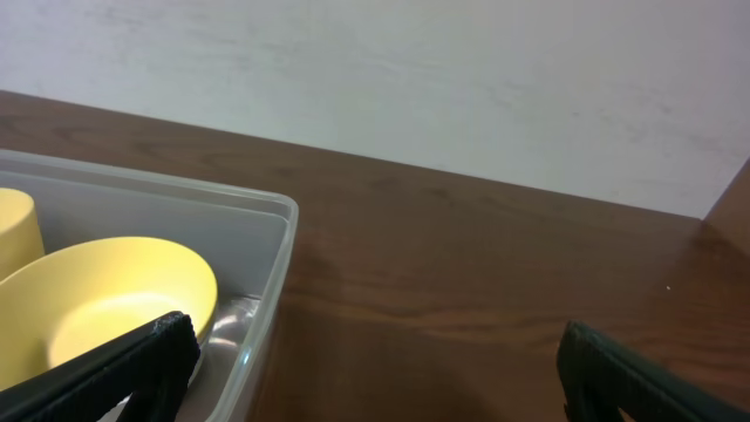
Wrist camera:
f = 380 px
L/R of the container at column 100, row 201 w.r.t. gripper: Left.
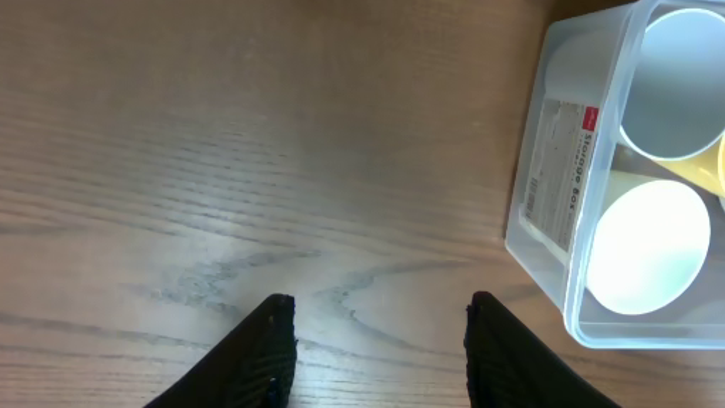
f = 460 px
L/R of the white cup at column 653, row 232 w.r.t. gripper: Right.
